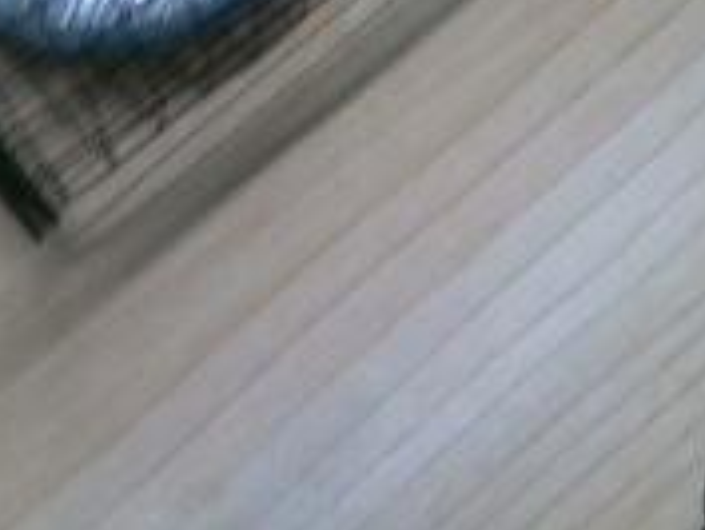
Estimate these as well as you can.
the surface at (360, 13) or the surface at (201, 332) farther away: The surface at (360, 13).
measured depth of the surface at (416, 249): 0.177 meters.
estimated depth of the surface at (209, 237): 0.180 meters.
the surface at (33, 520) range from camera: 0.155 meters.
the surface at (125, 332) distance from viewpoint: 0.171 meters.
